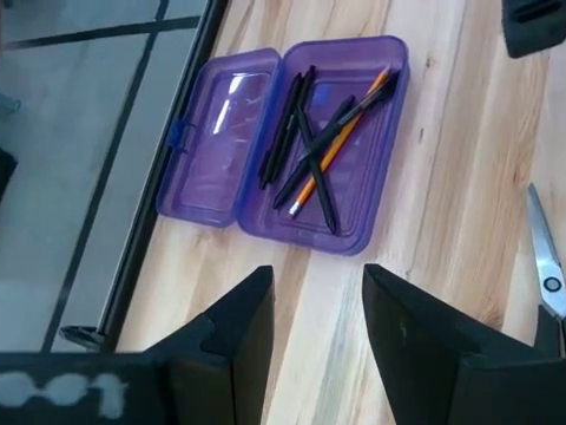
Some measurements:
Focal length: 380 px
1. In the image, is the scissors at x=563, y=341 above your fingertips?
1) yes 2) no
2
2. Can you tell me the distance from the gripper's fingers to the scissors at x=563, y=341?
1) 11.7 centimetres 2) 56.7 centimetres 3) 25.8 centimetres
3
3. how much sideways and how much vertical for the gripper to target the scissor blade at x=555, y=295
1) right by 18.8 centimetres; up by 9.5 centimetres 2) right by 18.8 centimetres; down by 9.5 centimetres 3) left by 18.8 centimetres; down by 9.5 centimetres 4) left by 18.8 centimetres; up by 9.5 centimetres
2
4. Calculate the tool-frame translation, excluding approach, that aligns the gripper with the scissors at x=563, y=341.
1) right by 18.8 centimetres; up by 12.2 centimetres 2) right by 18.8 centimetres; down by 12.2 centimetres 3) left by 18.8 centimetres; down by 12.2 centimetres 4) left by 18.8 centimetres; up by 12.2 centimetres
2
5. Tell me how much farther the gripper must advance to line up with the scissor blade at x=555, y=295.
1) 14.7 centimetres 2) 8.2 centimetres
1
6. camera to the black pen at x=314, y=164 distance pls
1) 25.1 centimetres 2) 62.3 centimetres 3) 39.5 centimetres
3
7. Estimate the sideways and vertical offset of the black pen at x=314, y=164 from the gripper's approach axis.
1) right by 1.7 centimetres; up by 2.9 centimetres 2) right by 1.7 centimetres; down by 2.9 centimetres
2
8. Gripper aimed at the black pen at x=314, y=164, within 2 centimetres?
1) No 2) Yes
1
